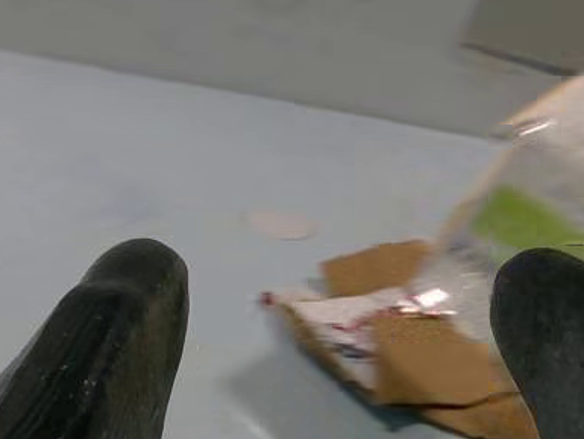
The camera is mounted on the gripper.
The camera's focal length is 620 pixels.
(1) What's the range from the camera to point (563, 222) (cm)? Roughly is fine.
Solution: 23 cm
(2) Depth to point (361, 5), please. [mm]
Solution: 865 mm
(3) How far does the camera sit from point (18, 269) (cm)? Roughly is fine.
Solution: 32 cm
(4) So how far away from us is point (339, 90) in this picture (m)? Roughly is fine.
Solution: 0.89 m
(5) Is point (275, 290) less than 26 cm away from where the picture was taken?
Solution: no
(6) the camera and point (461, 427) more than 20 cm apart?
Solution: yes
